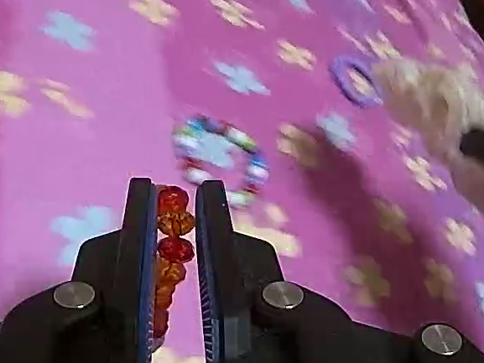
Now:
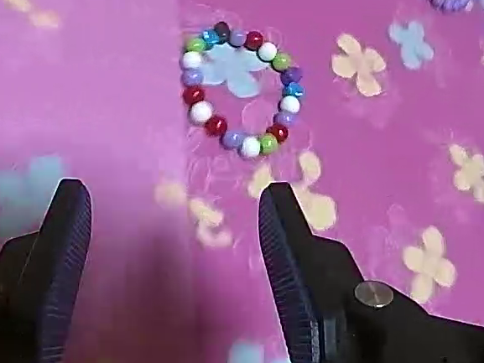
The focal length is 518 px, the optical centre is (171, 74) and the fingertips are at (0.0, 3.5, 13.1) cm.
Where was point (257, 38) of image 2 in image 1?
[227, 127]
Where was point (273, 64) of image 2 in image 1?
[240, 145]
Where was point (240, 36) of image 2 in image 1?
[214, 125]
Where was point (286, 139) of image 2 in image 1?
[256, 195]
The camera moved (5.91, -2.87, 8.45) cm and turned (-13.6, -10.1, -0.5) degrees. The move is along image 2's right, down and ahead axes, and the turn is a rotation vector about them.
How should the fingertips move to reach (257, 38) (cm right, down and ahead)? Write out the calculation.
In image 1: (227, 127)
Lens distortion: small
Without the rotation = (227, 127) rotated by (13.6, 10.1, 0.5) degrees = (323, 4)
Parallax in x = 323 - 257 = 66 px
Pixels from centre = 323 - 171 = 152 px
Depth = (focal length · move right - pixels from centre · move ahead) / parallax = (518 · 5.91 - 152 · 8.45) / 66 = (3061.38 - 1284.4) / 66 = 1776.98 / 66 = 26.9 cm
Right of the camera = (x - centre x) · depth / focal length = (257 - 171) · 26.9 / 518 = 4.5 cm
Down from the camera = (y - centre y) · depth / focal length = (38 - 74) · 26.9 / 518 = -1.9 cm
From the fingertips = (right, down, depth) - fingertips = (4.5, -1.9, 26.9) - (0.0, 3.5, 13.1) = (4.5, -5.4, 13.8) cm
If I closed now, would that point be between the fingertips? no
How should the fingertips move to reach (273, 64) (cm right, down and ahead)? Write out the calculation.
In image 1: (240, 145)
Lens distortion: small
Without the rotation = (240, 145) rotated by (13.6, 10.1, 0.5) degrees = (336, 23)
Parallax in x = 336 - 273 = 63 px
Pixels from centre = 336 - 171 = 165 px
Depth = (focal length · move right - pixels from centre · move ahead) / parallax = (518 · 5.91 - 165 · 8.45) / 63 = (3061.38 - 1394.25) / 63 = 1667.13 / 63 = 26.5 cm
Right of the camera = (x - centre x) · depth / focal length = (273 - 171) · 26.5 / 518 = 5.2 cm
Down from the camera = (y - centre y) · depth / focal length = (64 - 74) · 26.5 / 518 = -0.5 cm
From the fingertips = (right, down, depth) - fingertips = (5.2, -0.5, 26.5) - (0.0, 3.5, 13.1) = (5.2, -4.0, 13.4) cm
If I closed now, would that point be between the fingertips? no
